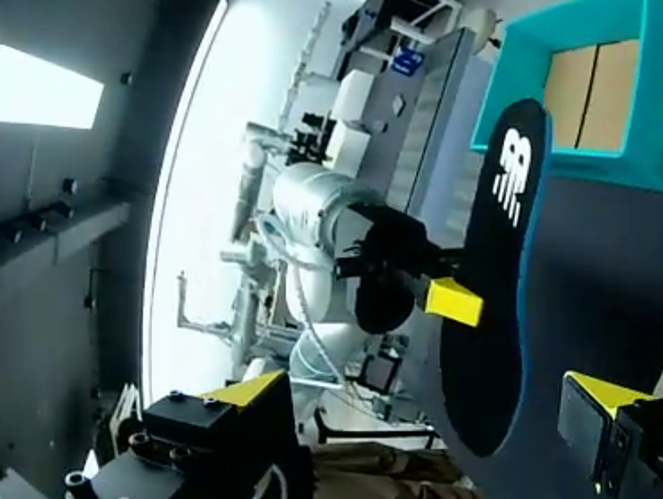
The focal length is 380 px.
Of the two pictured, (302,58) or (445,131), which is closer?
(445,131)

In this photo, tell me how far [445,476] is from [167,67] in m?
5.018

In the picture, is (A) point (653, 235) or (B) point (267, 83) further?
(B) point (267, 83)

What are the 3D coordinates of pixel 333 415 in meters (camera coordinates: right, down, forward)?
(-0.061, 1.954, 4.164)

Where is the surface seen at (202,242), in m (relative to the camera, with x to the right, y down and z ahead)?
(-1.716, -0.085, 4.767)

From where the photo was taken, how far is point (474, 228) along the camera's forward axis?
249 millimetres

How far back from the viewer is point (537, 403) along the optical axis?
54.6cm

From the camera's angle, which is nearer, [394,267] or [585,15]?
[394,267]

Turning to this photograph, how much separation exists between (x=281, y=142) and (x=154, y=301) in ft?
13.634

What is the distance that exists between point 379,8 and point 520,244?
11.372 ft

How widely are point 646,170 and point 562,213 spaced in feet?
0.771

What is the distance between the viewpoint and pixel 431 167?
49.82 inches

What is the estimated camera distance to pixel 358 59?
4.197 meters

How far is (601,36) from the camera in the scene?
48.4 centimetres

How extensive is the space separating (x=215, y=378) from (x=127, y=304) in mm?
1656

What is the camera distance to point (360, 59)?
419.6 centimetres

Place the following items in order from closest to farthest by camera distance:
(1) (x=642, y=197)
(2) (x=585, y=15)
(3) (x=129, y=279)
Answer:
(1) (x=642, y=197), (2) (x=585, y=15), (3) (x=129, y=279)

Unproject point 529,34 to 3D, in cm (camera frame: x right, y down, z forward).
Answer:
(39.0, -46.1, 61.6)

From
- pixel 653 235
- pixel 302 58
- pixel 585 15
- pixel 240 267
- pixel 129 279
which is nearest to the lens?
pixel 653 235

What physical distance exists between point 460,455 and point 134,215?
4.826 meters

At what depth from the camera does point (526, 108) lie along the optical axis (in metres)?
0.196

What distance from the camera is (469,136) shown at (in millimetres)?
1269

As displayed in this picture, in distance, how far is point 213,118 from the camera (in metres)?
4.416
